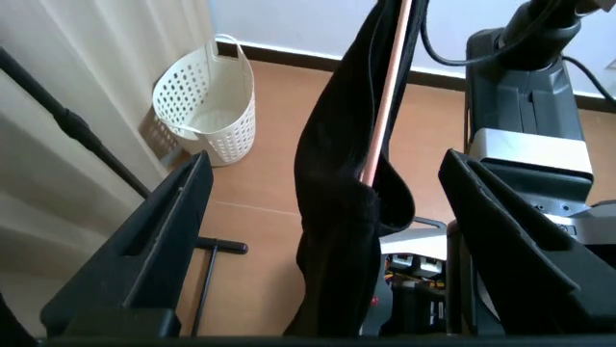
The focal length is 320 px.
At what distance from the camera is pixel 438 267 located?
1069mm

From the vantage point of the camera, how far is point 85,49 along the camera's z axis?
31.65 inches

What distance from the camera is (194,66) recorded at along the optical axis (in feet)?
4.43

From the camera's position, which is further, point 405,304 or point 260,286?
point 260,286

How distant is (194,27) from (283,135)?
624 millimetres

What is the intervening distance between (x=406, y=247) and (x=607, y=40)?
53.20 inches

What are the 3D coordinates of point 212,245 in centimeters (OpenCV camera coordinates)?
(-37.7, 28.6, 127.2)

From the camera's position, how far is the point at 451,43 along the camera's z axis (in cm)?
149.2

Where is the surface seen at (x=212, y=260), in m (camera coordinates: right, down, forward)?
(-0.371, 0.344, 1.251)

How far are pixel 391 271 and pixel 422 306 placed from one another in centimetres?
17.3

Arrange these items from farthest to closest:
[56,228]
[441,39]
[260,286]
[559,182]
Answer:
[441,39] → [260,286] → [56,228] → [559,182]

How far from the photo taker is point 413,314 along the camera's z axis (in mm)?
975

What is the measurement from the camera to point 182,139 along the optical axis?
118.9cm

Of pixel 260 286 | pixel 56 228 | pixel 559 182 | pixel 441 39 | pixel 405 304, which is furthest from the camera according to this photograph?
pixel 441 39

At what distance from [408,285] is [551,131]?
29.19 inches

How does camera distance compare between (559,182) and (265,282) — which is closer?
(559,182)

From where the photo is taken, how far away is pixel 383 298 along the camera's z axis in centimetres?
100.4

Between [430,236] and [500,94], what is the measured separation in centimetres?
68.9

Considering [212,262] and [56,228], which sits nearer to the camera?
[56,228]

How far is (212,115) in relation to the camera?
153.3 centimetres

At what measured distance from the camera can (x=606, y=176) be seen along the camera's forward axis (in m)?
1.55

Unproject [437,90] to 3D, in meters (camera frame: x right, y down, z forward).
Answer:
(0.733, -0.469, 1.722)

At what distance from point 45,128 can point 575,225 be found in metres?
1.02
